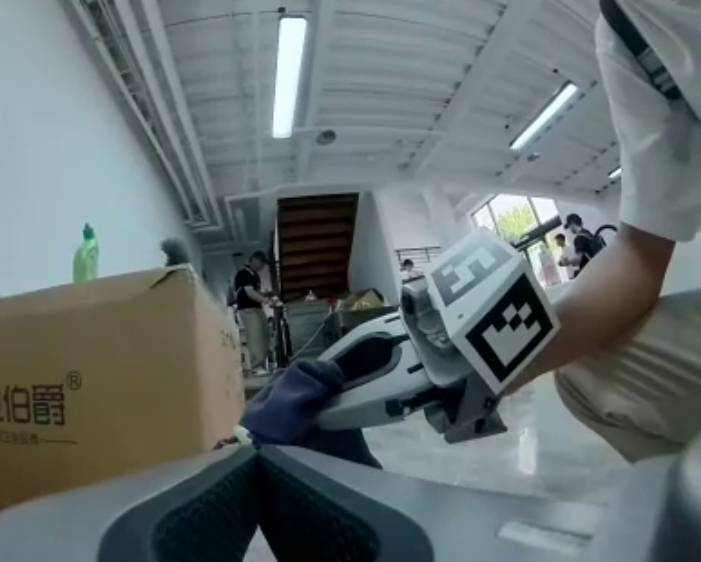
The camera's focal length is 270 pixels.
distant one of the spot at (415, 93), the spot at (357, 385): the spot at (415, 93)
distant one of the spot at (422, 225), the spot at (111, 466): the spot at (422, 225)
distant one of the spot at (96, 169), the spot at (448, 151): the spot at (448, 151)
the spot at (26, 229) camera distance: 570 mm
